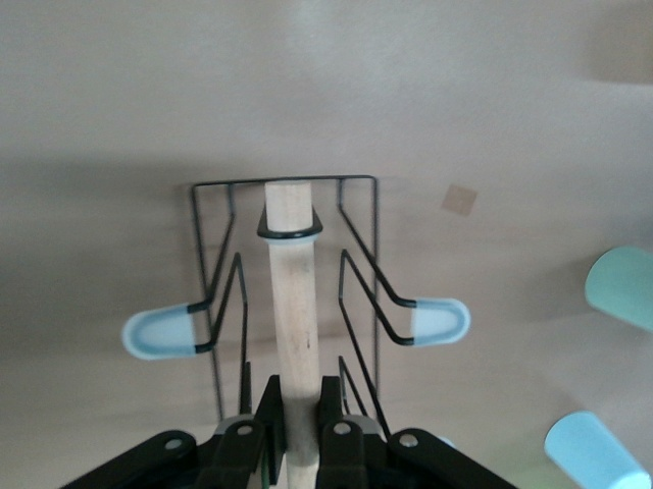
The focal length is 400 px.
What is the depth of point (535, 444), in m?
0.475
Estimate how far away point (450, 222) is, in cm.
35.6
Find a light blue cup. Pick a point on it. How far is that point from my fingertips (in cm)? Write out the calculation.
Where the fingertips would meet: at (304, 398), depth ≈ 16.4 cm
Light blue cup: at (619, 279), depth ≈ 37.3 cm
Forward = object depth - fingertip depth = 37.3 - 16.4 = 20.9 cm
Right of the fingertips ≈ 28.7 cm
Down from the fingertips ≈ -3.3 cm
Straight-line distance = √(forward² + right² + down²) = √(20.9² + 28.7² + (-3.3)²) = 35.7 cm
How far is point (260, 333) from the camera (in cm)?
35.4
